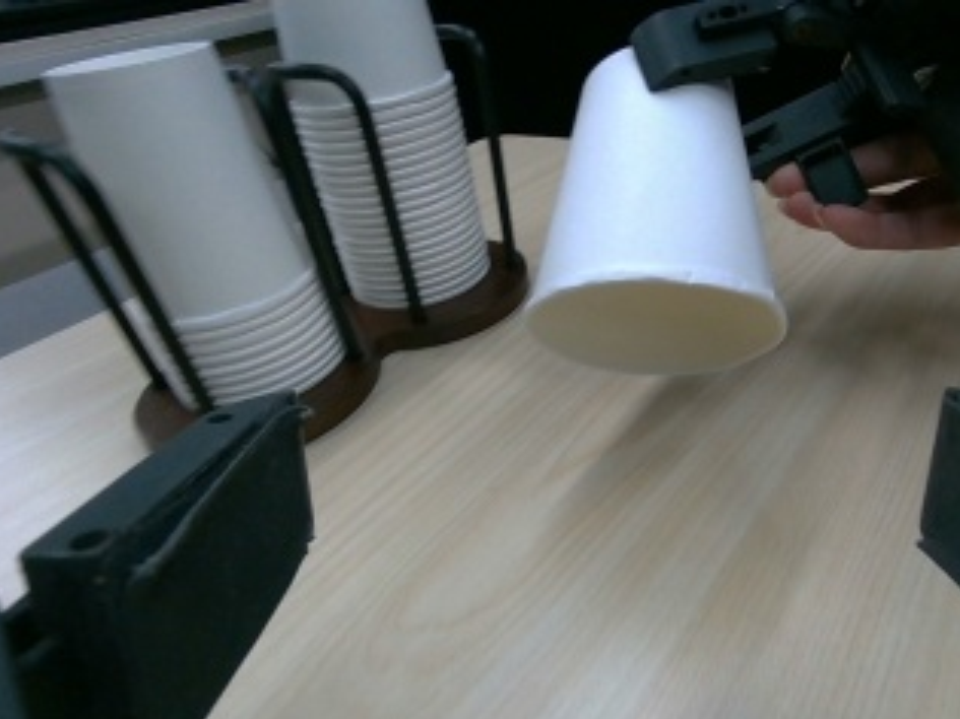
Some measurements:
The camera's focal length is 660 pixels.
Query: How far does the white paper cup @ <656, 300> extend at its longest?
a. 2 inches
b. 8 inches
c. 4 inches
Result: c
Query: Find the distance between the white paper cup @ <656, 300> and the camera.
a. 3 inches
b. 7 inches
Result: b
